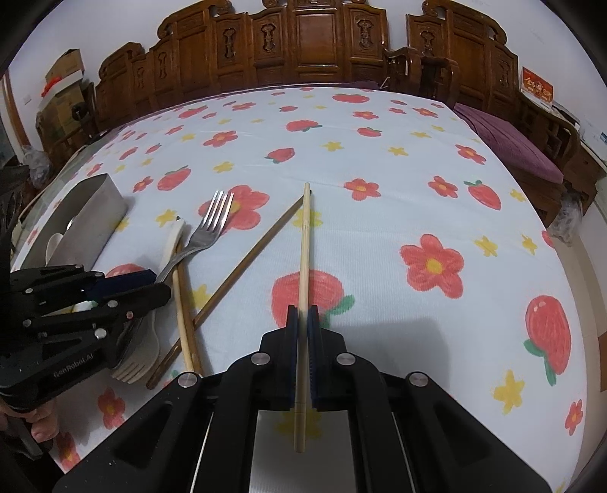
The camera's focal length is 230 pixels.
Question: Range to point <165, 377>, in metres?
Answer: It's roughly 0.119 metres from the lens.

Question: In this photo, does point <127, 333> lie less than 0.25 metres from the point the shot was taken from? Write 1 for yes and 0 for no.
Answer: 1

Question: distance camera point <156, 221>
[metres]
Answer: 0.211 metres from the camera.

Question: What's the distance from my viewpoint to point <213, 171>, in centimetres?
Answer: It's roughly 25.5 centimetres from the lens.

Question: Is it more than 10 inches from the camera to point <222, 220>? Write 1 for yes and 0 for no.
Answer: 0

